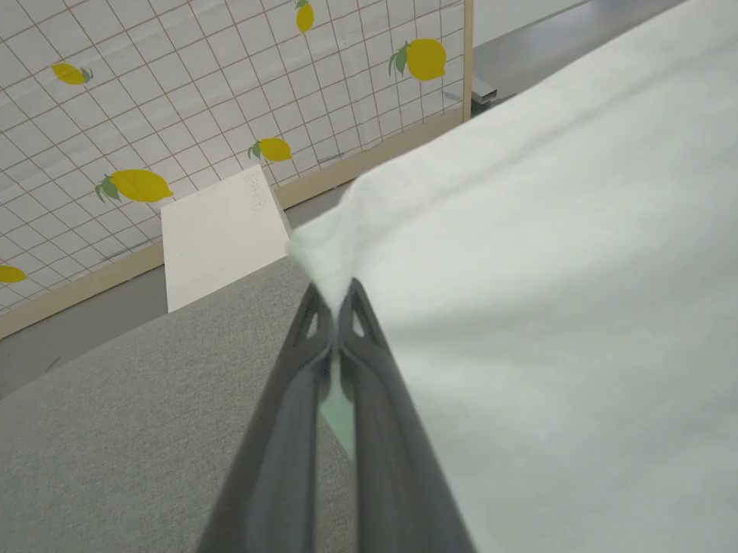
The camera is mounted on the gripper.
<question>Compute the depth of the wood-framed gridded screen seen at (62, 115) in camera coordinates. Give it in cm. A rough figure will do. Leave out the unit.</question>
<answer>53</answer>
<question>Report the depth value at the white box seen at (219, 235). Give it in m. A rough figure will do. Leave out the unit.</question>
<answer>0.65</answer>
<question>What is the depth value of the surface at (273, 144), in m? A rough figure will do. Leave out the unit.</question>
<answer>0.73</answer>
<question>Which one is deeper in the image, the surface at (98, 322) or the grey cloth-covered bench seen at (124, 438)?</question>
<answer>surface at (98, 322)</answer>
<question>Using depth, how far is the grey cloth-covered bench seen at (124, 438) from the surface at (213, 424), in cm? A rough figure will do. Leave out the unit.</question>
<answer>7</answer>
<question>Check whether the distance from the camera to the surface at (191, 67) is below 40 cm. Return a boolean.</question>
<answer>False</answer>
